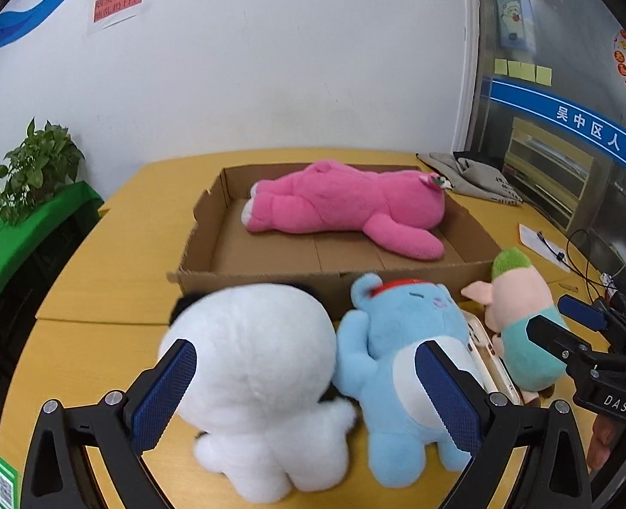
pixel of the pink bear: column 348, row 213
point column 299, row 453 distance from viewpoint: 0.161m
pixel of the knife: Knife not visible
